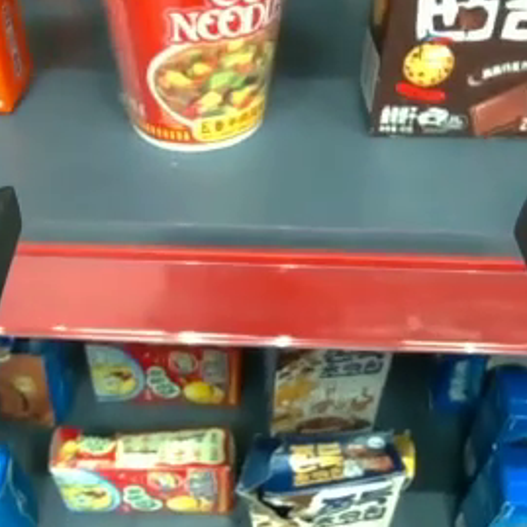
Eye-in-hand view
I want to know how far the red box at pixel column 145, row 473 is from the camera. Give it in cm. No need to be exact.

55

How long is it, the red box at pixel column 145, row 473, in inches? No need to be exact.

6

